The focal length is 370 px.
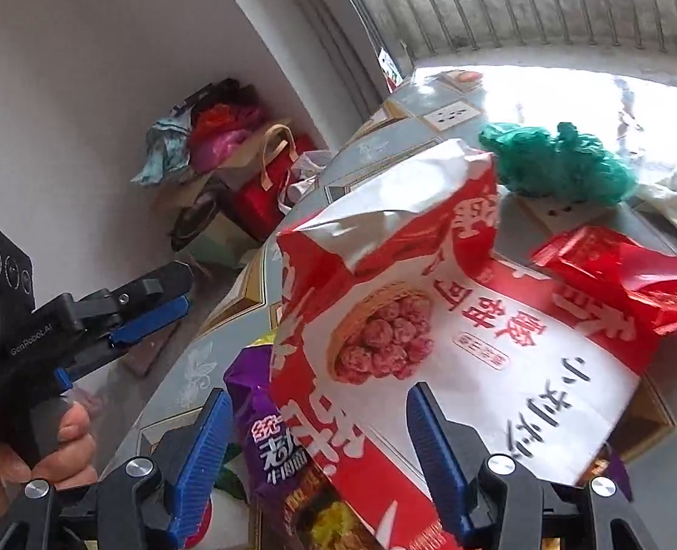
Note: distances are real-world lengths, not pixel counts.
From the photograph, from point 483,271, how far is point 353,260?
3.36 inches

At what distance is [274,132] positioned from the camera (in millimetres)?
1113

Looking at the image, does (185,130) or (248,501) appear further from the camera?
(185,130)

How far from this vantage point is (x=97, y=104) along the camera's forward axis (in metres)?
1.08

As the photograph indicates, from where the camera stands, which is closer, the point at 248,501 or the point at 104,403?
the point at 248,501

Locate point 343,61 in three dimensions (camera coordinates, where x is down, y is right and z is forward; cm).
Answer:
(-78.3, 2.7, 120.4)

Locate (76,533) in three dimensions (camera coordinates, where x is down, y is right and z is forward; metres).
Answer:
(0.058, -0.059, 0.053)

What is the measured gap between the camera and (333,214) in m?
0.15

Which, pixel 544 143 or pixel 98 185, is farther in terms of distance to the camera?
pixel 98 185

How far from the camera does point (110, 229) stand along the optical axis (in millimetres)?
1225

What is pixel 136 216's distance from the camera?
129.4 centimetres

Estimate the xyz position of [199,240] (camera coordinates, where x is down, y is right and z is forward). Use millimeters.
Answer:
(-126, -478, 1223)

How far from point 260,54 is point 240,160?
36.9 centimetres

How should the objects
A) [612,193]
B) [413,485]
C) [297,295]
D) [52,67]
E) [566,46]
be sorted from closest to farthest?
[413,485] → [297,295] → [612,193] → [52,67] → [566,46]

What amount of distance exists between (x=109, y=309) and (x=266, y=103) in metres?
1.23

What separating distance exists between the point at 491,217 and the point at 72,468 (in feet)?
0.88

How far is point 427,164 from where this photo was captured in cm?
16.4

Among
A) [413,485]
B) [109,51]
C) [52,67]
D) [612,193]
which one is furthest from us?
[109,51]

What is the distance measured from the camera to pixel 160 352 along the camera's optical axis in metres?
1.19

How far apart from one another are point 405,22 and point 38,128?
212.9 centimetres

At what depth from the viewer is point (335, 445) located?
142mm

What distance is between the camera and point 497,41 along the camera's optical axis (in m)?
1.78

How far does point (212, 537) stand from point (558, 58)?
2171mm
